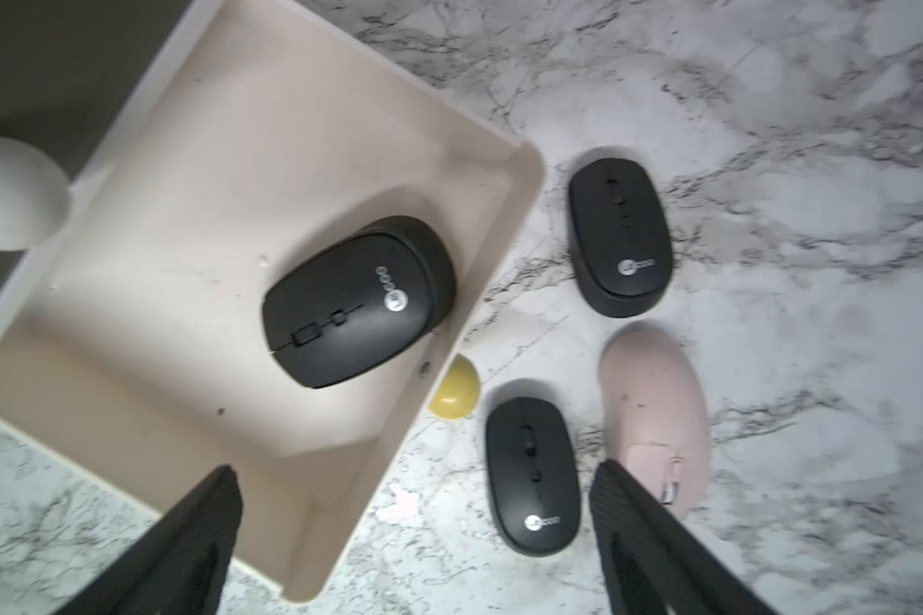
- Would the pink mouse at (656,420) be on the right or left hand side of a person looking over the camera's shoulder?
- Right
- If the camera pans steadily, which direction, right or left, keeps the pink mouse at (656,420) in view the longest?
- Right
